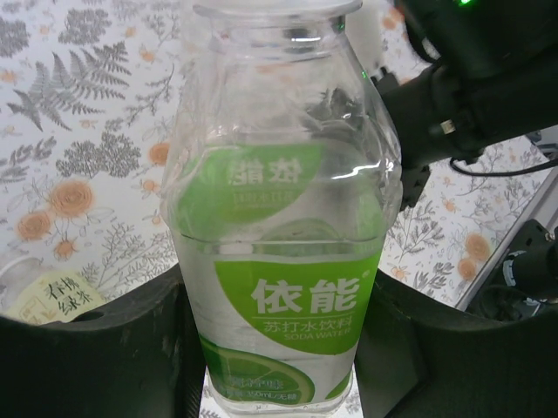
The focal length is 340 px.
**Work out how far point column 57, row 91 is from the camera's viewpoint.**
That's 0.392 meters.

**depth from camera for point column 166, row 84**
The depth is 0.433 meters.

**Give me the range from the camera to point column 111, row 45.**
Looks like 0.433 meters.

**Which of these is closer to the viewer: point column 294, row 221 or point column 25, row 88?**
Point column 294, row 221 is closer.

**please estimate depth for point column 207, row 356**
Maybe 0.105 meters.

**the depth at point column 71, row 76?**
About 0.403 meters from the camera.

**Point column 166, row 84 from point column 71, row 76, distance?**
Looks like 0.109 meters.

**How far off is point column 207, row 356 from point column 294, row 221?**
0.057 meters or so.

